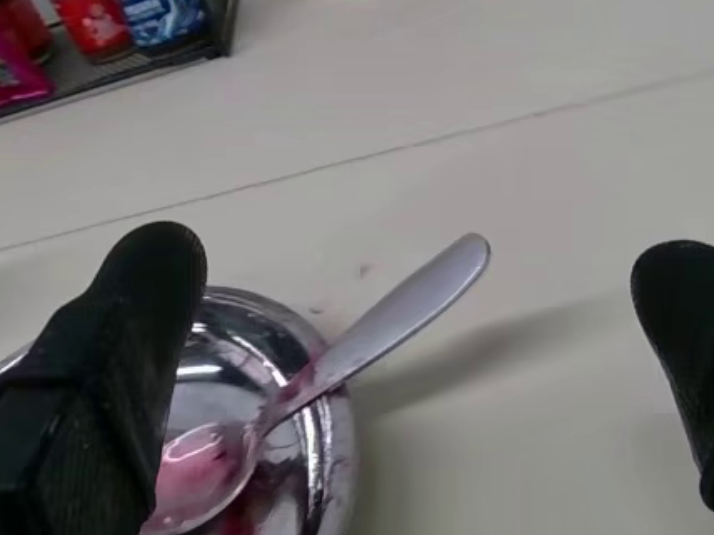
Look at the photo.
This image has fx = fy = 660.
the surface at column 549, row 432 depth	0.165 metres
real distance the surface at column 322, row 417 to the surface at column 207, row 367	0.048 metres
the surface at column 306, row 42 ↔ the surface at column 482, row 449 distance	0.314 metres
